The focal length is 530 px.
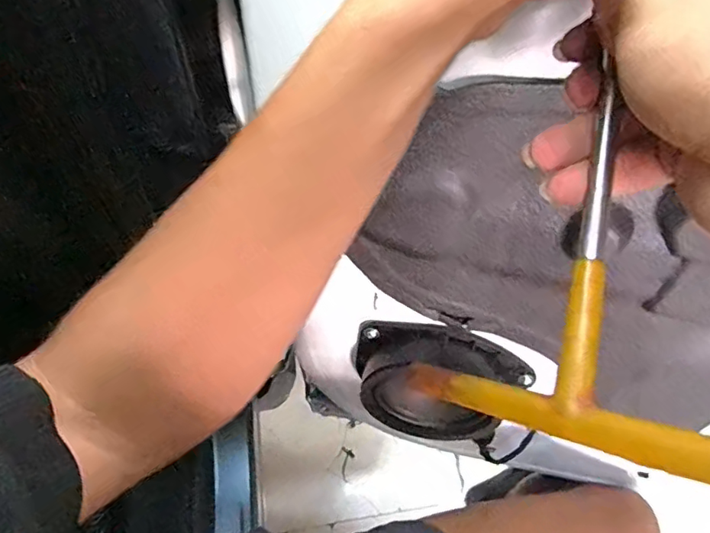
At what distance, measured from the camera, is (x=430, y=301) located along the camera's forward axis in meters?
0.434

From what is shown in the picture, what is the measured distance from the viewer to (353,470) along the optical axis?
1108mm

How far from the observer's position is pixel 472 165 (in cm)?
33.1

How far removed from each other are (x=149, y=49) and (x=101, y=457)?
0.980 ft

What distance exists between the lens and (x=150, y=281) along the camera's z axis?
21.5cm

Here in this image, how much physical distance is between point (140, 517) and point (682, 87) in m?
0.671

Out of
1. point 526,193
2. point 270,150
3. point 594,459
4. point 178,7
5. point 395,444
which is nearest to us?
point 270,150

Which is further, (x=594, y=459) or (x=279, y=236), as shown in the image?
(x=594, y=459)

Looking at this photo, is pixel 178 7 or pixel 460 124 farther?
pixel 178 7

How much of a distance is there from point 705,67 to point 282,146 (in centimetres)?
12.8

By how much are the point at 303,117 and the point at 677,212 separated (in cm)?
25.9

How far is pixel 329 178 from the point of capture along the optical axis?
7.76 inches

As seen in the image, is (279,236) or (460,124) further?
(460,124)

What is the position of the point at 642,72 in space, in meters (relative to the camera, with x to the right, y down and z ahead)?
(0.082, -0.056, 0.153)

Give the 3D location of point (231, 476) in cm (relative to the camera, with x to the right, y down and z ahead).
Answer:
(-14.8, 25.3, 64.3)

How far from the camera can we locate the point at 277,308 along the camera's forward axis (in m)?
0.221

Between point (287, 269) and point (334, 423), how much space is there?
101.1 centimetres

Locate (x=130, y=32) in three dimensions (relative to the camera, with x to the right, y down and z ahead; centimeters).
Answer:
(-16.1, -16.8, 38.4)

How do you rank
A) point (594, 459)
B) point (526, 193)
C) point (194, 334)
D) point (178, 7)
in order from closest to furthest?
point (194, 334)
point (526, 193)
point (178, 7)
point (594, 459)

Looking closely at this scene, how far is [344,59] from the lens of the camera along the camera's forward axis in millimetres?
177

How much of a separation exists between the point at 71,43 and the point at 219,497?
0.504 m

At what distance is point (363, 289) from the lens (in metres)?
0.496

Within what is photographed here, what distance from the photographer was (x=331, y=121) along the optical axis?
0.612ft
